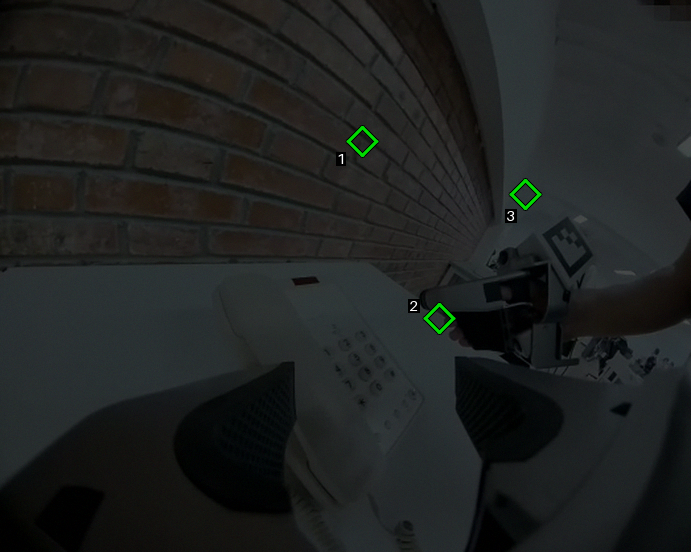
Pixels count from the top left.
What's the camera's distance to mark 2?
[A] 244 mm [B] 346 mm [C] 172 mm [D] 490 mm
D
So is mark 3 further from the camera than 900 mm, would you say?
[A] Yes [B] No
A
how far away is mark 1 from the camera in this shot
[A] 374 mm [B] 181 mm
A
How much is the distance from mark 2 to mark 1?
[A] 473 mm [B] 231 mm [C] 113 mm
A
